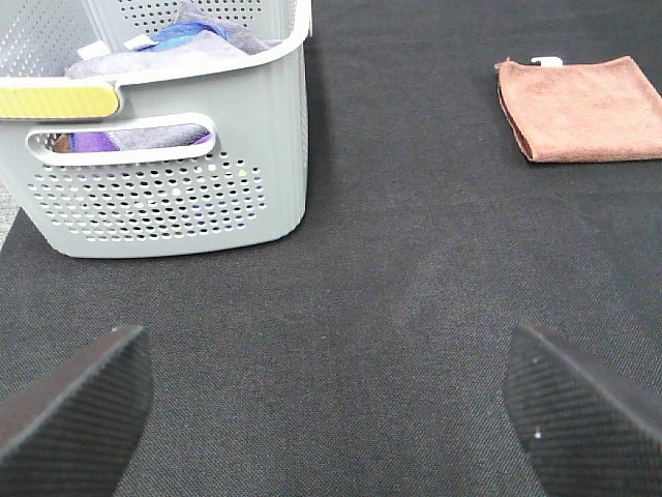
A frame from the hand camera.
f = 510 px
Of the point at x=209, y=54 and the point at x=381, y=22, the one farther from the camera is the point at x=381, y=22.
The point at x=537, y=420 and the point at x=523, y=268 are 33.8 cm apart.
The additional distance from the camera to the point at x=523, y=268, beyond the point at x=537, y=420, is 31.7 cm.
The point at x=461, y=363 and the point at x=209, y=54 sit about 35.3 cm from each other.
